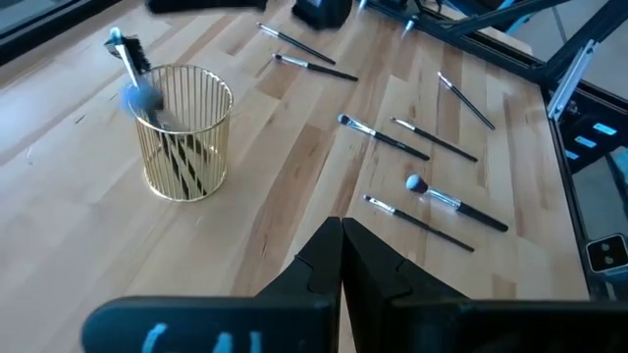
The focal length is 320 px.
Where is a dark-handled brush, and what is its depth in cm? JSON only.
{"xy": [417, 185], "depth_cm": 40.0}
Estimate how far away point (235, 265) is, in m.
0.294
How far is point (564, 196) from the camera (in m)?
0.488
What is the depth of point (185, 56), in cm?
43.2
